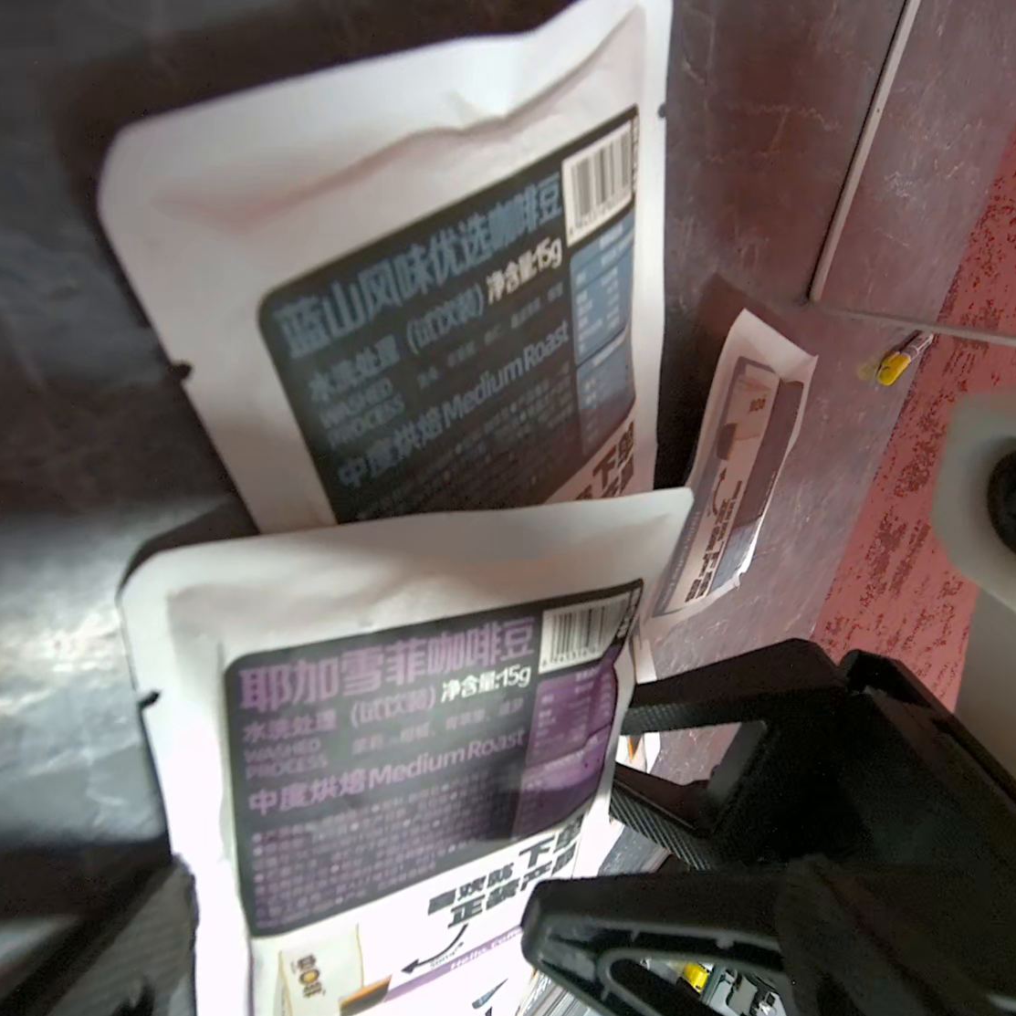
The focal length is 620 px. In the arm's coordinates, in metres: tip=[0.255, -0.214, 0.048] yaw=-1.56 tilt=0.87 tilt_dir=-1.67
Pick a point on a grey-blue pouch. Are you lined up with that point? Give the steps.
Grey-blue pouch: pixel (424, 334)
Where the gripper would land if lowered vertically: (396, 810)
Gap right in the image ≈ 0.021 m
Gap up in the image ≈ 0.071 m
Image right, in the arm's axes = (cos(yaw), sin(yaw)) = (cos(-1.56), sin(-1.56)) = (0.011, -1.000)
Image up, in the arm's axes = (-sin(yaw), cos(yaw)) = (1.000, 0.011)
Move = gap right × image right + gap up × image up = 0.021 × (0.011, -1.000) + 0.071 × (1.000, 0.011) = (0.071, -0.020) m
New position = tip + move = (0.255, -0.214) + (0.071, -0.020) = (0.326, -0.234) m
Distance to move = √(0.071² + (-0.020)²) = 0.074 m
Lined up (within 0.02 m)? 0.074 ≥ 0.02, so no
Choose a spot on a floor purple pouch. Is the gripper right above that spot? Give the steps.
Floor purple pouch: pixel (424, 760)
Where the gripper would land if lowered vertically: (396, 810)
Gap right in the image ≈ 0.006 m
Gap up in the image ≈ 0.007 m
Image right, in the arm's axes = (cos(yaw), sin(yaw)) = (cos(-1.56), sin(-1.56)) = (0.011, -1.000)
Image up, in the arm's axes = (-sin(yaw), cos(yaw)) = (1.000, 0.011)
Move = gap right × image right + gap up × image up = 0.006 × (0.011, -1.000) + 0.007 × (1.000, 0.011) = (0.007, -0.006) m
New position = tip + move = (0.255, -0.214) + (0.007, -0.006) = (0.262, -0.220) m
Distance to move = √(0.007² + (-0.006)²) = 0.009 m
Lined up (within 0.02 m)? 0.009 < 0.02, so yes
